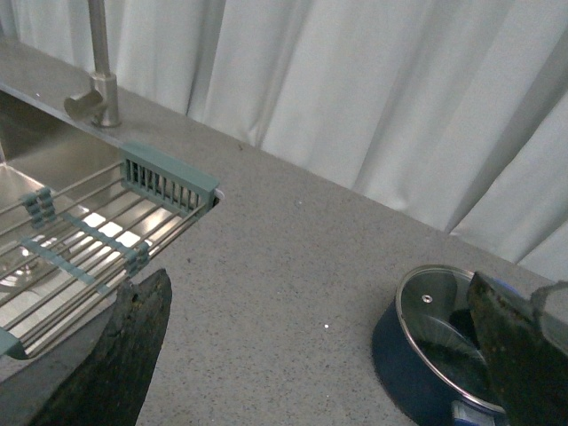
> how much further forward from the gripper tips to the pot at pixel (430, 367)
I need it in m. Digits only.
0.126
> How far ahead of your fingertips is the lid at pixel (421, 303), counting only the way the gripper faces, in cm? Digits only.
25.5
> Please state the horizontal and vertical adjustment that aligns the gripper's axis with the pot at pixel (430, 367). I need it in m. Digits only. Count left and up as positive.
(-0.122, -0.206)
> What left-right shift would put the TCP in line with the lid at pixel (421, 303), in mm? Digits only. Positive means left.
-165
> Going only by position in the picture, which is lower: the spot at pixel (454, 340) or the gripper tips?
the spot at pixel (454, 340)
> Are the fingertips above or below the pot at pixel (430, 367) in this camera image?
above
